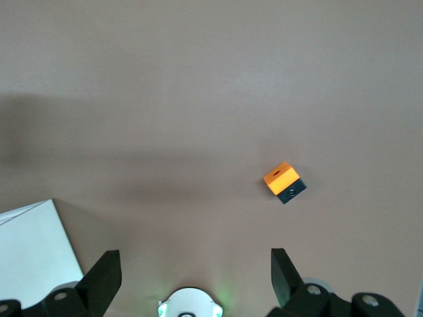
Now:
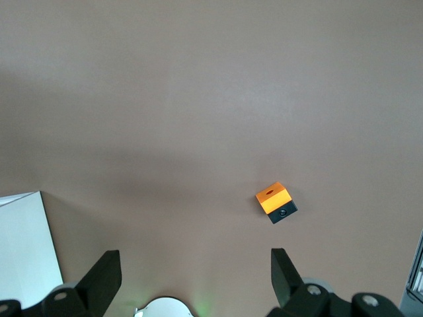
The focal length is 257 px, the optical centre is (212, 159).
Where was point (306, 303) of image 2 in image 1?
on the gripper
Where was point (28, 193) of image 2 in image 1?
[40, 202]
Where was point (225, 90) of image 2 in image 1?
[218, 75]
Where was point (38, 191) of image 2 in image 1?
[49, 199]
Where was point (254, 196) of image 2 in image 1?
[261, 179]
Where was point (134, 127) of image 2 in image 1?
[133, 124]
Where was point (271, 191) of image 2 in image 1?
[278, 171]
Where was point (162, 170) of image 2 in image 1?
[167, 164]
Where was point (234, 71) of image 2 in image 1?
[226, 54]
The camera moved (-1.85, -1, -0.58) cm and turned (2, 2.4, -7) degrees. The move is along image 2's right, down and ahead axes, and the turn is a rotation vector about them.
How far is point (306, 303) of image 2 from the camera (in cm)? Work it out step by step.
Match in image 1: it moves with the camera, so can't triangulate
Estimated depth ≈ 9.6 cm
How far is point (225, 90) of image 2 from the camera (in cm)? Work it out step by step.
Match in image 1: (218, 75)
Lens distortion: small
Corrected for the turn = (218, 75) rotated by (-2, -2.4, 7) degrees = (217, 86)
Parallax in x = 217 - 225 = -8 px, too small to triangulate
Estimated depth ≈ 65.6 cm
